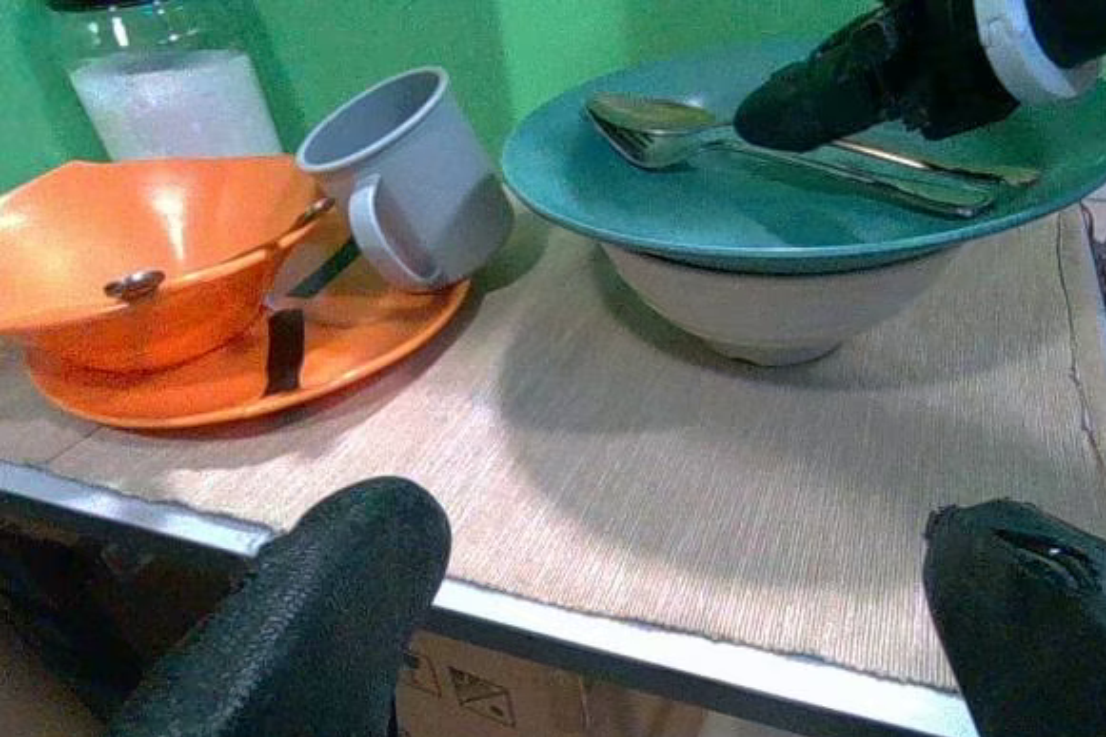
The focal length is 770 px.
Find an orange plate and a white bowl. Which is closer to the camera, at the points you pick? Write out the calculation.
Orange plate: at (366, 324), depth ~ 35.4 cm
White bowl: at (758, 318), depth ~ 25.2 cm
Depths: 25.2 < 35.4
Closer to the camera: white bowl
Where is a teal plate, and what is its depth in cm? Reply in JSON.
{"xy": [726, 210], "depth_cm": 30.0}
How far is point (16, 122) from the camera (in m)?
0.442
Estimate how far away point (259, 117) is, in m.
0.472
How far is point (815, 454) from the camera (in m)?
0.265
